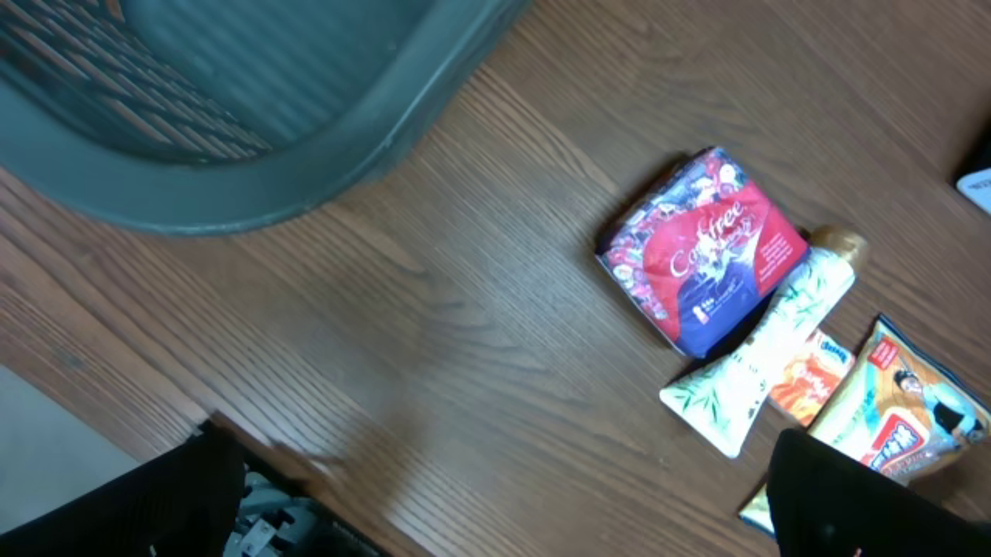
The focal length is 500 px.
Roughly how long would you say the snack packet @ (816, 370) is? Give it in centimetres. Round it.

7 cm

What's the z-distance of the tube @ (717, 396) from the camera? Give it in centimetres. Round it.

40 cm

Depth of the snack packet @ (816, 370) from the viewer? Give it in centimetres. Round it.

43 cm

